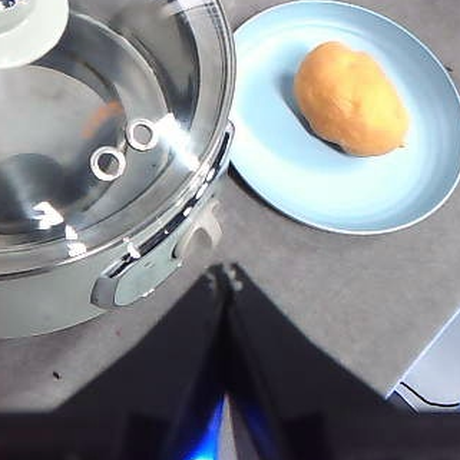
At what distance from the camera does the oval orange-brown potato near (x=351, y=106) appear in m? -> About 0.456 m
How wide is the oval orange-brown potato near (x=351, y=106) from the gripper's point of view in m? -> About 0.064 m
